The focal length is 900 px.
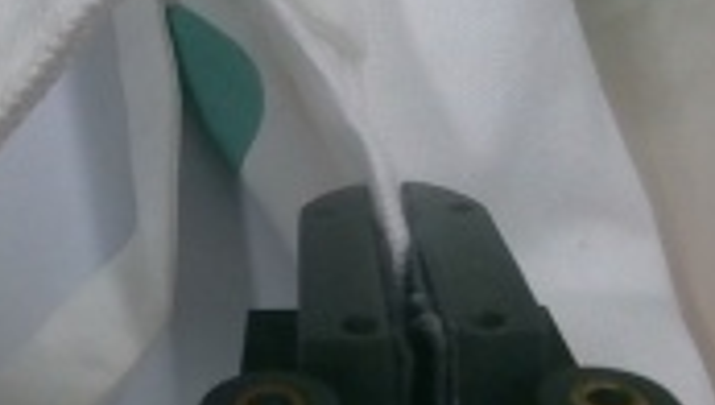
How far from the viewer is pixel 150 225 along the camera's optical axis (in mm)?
230

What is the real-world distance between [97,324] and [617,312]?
13.3 cm

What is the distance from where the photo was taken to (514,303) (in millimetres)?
83

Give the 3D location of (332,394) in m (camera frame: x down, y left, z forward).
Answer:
(0.015, 0.002, 0.071)

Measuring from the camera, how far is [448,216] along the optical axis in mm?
101

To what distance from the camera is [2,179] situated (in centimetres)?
23.7

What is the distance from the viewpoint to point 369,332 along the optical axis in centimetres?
8.2

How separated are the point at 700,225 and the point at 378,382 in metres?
0.185

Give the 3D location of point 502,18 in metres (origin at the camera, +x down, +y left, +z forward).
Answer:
(-0.026, -0.020, 0.130)

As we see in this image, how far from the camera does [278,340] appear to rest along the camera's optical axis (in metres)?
0.088

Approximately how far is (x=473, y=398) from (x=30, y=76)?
0.051m

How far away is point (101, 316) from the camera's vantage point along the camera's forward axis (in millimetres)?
221

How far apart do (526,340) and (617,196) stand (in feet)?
0.238

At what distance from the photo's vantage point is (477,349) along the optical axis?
0.078 m

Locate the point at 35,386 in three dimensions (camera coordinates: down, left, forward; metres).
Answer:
(0.044, 0.078, 0.211)

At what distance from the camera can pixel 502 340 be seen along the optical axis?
0.257ft

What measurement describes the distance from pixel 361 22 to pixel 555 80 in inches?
1.45
